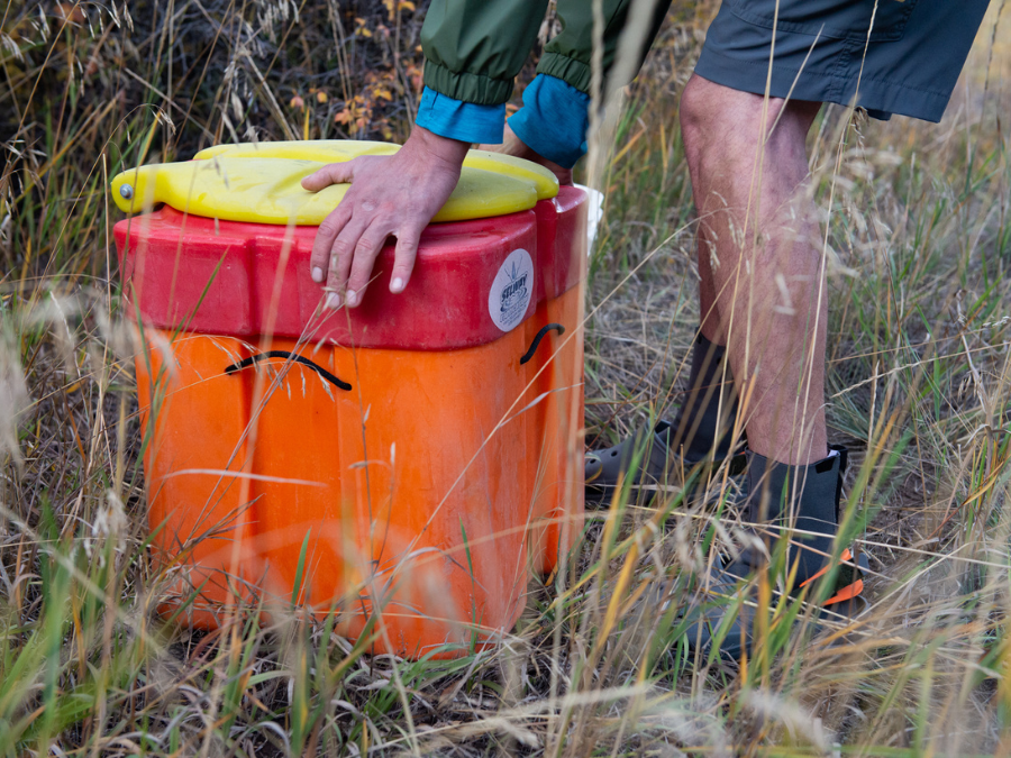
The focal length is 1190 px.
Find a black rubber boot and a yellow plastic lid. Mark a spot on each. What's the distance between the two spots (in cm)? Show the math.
Black rubber boot: pixel (802, 550), depth ≈ 119.4 cm
Yellow plastic lid: pixel (284, 193), depth ≈ 104.9 cm
Gap in the image plane ≈ 59.5 cm
Depth gap = 119.4 - 104.9 = 14.5 cm
Total distance = sqrt(gap in the image plane^2 + depth gap^2) = sqrt(59.5^2 + 14.5^2) = 61.2 cm
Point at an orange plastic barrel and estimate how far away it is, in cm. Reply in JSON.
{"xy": [355, 399], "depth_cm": 106.5}
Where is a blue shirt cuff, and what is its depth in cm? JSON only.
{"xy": [553, 120], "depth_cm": 132.0}
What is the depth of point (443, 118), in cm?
104.6
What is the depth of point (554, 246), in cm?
117.1
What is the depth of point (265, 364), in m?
1.055
